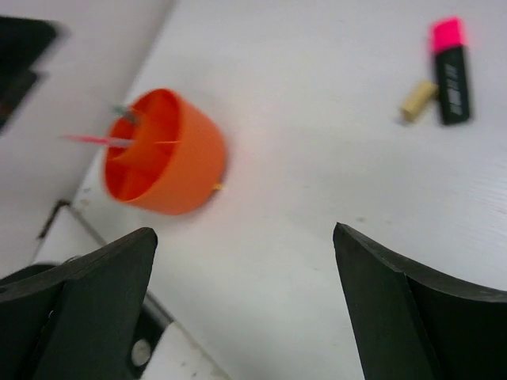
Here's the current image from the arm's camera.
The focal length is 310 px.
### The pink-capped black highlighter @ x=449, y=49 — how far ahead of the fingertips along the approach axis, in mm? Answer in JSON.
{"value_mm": 201}

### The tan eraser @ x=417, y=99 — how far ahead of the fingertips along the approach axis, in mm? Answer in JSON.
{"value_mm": 165}

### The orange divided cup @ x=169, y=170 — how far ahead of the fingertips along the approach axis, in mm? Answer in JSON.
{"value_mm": 147}

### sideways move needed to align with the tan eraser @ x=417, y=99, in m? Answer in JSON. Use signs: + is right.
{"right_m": 0.155}

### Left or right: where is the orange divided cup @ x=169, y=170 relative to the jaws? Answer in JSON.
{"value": "left"}

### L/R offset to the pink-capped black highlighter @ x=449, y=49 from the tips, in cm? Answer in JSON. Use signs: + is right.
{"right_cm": 18.5}

